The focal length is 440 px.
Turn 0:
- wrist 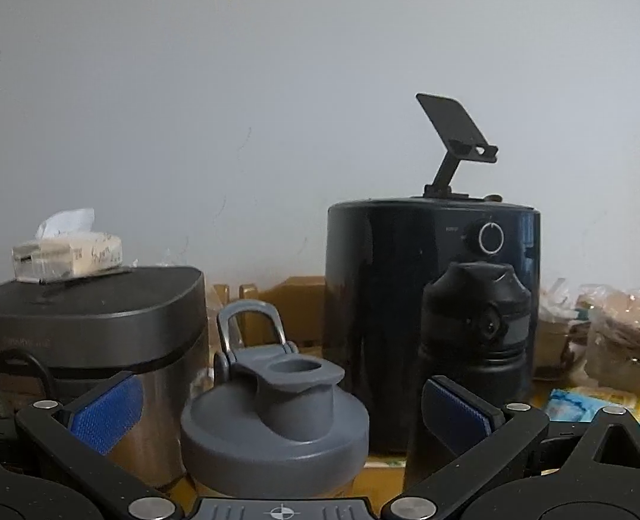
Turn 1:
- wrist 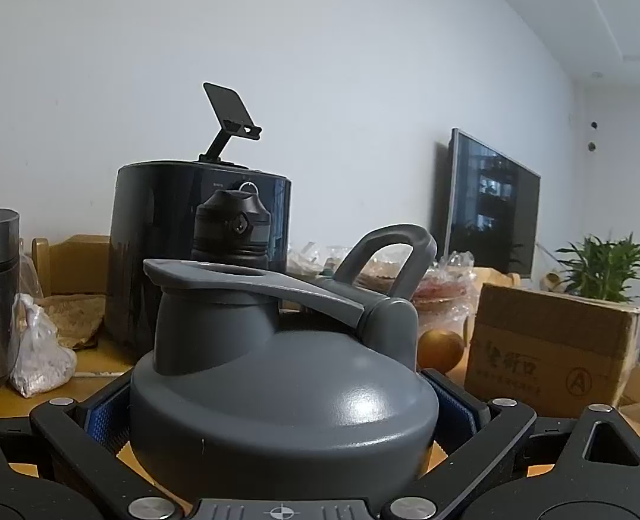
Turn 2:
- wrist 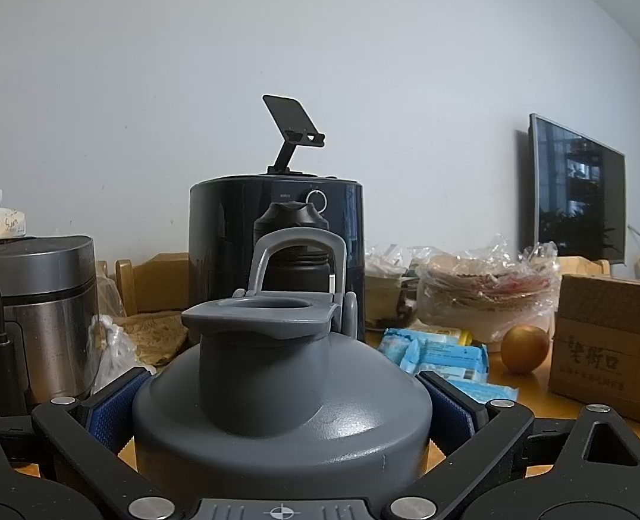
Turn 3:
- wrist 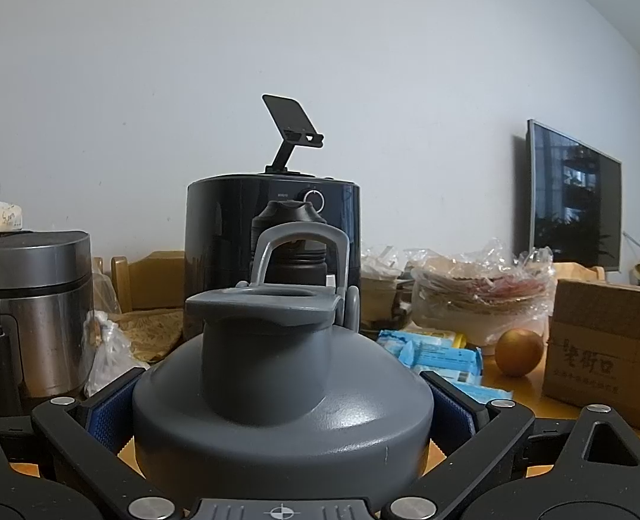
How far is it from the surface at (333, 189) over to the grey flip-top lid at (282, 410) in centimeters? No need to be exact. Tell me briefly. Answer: That's roughly 58 cm.
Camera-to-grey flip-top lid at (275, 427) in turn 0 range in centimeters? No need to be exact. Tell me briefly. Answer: 18 cm.
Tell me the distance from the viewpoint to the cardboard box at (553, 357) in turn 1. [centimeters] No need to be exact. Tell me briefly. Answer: It's roughly 54 cm from the lens.
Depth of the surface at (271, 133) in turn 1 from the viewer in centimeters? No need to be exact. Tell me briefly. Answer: Maybe 116 cm.
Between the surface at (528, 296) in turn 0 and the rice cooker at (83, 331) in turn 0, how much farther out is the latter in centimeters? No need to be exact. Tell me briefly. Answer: Something like 4 cm.
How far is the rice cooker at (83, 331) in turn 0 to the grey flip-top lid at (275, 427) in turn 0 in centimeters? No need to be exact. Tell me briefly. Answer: It comes to 21 cm.
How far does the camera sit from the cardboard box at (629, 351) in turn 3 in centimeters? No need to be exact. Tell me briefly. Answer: About 45 cm.
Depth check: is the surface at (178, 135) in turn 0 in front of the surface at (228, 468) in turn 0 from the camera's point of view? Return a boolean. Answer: false
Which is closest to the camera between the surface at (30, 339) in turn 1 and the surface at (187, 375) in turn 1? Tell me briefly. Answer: The surface at (187, 375) in turn 1 is nearer the lens.
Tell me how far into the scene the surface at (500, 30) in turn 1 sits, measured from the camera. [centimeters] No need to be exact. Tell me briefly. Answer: That's 196 cm.
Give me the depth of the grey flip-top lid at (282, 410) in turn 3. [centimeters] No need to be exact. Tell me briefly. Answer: It's about 9 cm away.
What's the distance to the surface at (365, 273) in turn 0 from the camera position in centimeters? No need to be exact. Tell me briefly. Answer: It's roughly 49 cm from the lens.
